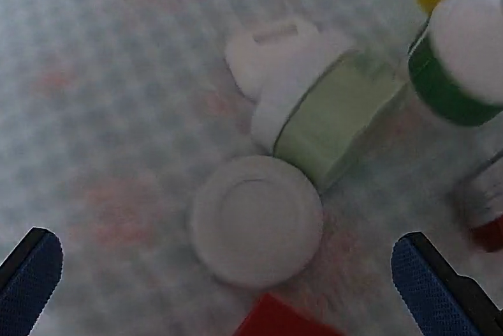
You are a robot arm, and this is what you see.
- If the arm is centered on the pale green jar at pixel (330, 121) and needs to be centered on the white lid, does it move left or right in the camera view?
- right
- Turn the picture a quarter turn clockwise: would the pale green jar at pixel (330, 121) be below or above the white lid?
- above
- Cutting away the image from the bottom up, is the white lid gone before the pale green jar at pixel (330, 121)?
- no
